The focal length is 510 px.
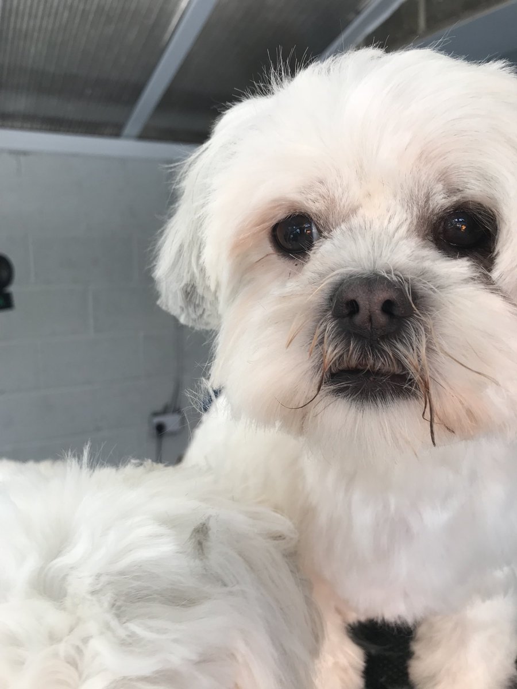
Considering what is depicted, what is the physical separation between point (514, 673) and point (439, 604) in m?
0.23

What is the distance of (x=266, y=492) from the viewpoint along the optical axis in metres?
0.74

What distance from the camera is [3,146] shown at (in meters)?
1.89

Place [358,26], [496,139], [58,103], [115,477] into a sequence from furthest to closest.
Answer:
[58,103] → [358,26] → [115,477] → [496,139]

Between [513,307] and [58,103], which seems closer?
[513,307]

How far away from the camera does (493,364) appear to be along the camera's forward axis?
0.48 m

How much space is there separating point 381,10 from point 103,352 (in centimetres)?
162

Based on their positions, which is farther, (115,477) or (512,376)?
(115,477)

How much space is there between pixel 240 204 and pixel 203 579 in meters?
0.42

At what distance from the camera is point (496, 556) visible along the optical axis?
0.67 meters

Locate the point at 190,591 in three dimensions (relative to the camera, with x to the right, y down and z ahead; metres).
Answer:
(-0.06, 0.24, 0.48)

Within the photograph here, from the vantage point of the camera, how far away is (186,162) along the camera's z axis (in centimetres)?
92

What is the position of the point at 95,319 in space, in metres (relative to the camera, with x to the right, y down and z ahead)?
(-0.70, -0.11, 2.20)

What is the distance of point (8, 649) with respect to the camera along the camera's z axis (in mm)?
396

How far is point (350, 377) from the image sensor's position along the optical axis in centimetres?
52

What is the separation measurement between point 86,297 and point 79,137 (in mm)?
636

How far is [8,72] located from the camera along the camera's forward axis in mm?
1470

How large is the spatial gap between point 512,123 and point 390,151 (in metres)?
0.13

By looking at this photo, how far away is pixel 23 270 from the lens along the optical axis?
80.0 inches

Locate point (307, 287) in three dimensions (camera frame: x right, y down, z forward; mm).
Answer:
(53, -62, 559)

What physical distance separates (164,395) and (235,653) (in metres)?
1.96

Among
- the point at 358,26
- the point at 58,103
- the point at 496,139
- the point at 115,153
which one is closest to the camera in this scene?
the point at 496,139

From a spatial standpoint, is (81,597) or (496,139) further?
(496,139)
